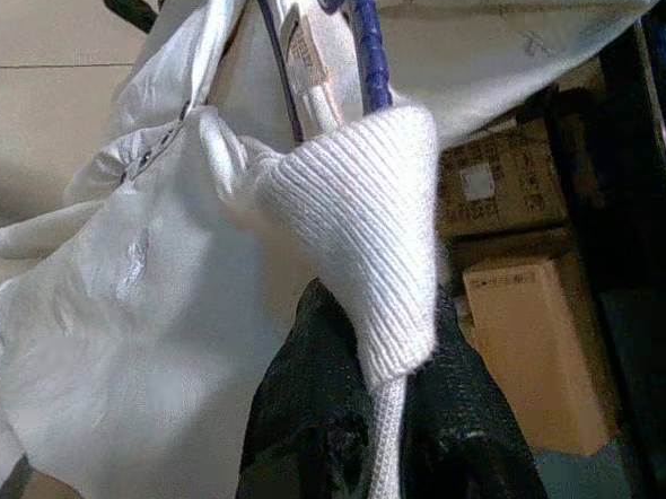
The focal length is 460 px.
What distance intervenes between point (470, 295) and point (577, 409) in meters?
0.338

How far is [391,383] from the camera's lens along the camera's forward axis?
61mm

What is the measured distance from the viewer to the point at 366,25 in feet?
0.259

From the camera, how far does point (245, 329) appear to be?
0.112 meters

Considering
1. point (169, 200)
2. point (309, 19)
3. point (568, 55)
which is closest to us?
point (309, 19)

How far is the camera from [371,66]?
0.076 meters

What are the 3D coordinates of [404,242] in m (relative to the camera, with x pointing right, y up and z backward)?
(0.009, 0.001, -0.060)

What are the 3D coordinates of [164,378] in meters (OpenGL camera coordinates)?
(-0.048, -0.037, -0.128)

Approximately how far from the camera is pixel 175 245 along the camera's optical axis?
0.143m

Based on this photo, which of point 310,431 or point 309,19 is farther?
point 309,19

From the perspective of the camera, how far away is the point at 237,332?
0.114 meters

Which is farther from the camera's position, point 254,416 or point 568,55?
point 568,55

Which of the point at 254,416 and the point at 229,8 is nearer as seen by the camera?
the point at 254,416

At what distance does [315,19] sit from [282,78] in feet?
0.054

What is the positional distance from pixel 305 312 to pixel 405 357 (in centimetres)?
1.7

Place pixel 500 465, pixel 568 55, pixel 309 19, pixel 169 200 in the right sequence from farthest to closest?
pixel 568 55
pixel 169 200
pixel 309 19
pixel 500 465

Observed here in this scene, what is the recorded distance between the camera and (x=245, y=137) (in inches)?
5.56

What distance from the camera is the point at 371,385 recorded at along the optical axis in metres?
0.061

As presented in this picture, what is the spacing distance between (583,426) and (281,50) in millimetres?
1152

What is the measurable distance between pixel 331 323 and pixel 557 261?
43.82 inches

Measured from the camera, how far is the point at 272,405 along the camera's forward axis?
0.204 ft

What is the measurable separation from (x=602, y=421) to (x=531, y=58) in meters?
0.915

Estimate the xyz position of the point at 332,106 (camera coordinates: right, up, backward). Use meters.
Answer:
(0.000, 0.032, -0.099)
